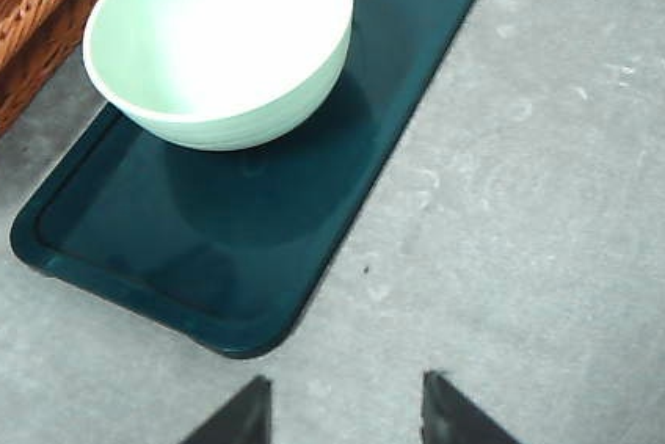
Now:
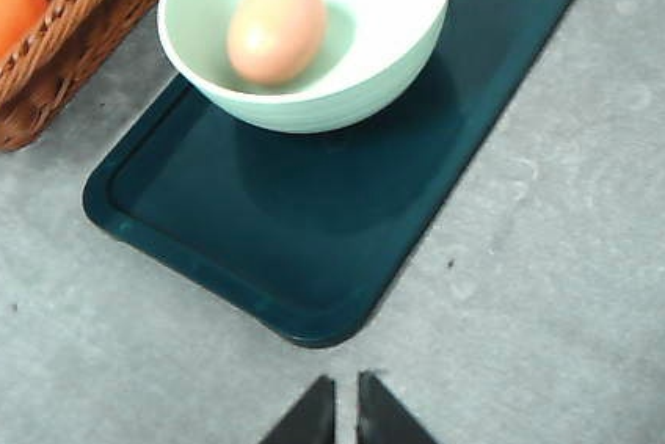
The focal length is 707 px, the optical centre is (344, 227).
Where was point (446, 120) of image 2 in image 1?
[353, 140]
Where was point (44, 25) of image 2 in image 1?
out of view
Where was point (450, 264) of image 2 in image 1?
[366, 270]
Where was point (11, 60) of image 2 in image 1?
out of view
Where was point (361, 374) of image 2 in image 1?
[290, 378]
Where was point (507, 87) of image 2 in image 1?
[406, 107]
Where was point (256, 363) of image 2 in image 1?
[190, 378]
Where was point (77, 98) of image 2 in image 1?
[0, 144]
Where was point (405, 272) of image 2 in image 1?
[325, 280]
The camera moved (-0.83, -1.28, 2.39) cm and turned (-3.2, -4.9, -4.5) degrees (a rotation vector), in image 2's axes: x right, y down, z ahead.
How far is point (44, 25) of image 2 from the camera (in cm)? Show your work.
In image 1: out of view, so can't triangulate
Depth by eye ≈ 33.3 cm
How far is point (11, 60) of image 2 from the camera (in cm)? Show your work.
In image 1: out of view, so can't triangulate
Depth by eye ≈ 32.7 cm
